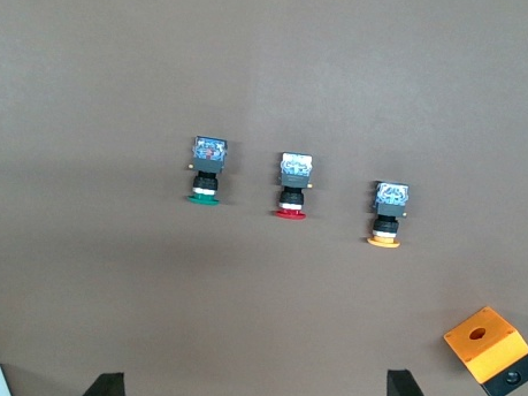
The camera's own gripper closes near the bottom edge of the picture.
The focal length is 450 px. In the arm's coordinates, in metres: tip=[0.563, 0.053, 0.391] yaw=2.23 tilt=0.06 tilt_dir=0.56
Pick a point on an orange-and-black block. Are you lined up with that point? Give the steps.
Orange-and-black block: at (486, 342)
Going straight down, the gripper lands at: (275, 210)
Offset right in the picture ~ 0.248 m
Offset up in the picture ~ -0.154 m
Picture right, in the arm's axes = (cos(yaw), sin(yaw)) = (cos(2.23), sin(2.23)) = (-0.612, 0.790)
Picture up, in the arm's axes = (-sin(yaw), cos(yaw)) = (-0.790, -0.612)
Move = offset right * picture right + offset up * picture up = 0.248 * (-0.612, 0.790) + (-0.154) * (-0.790, -0.612) = (-0.030, 0.290) m
Target = tip + move = (0.563, 0.053) + (-0.030, 0.290) = (0.533, 0.343) m
Distance to move = sqrt((-0.030)**2 + 0.290**2) = 0.292 m
Lined up (within 0.02 m)? 0.292 >= 0.02, so no
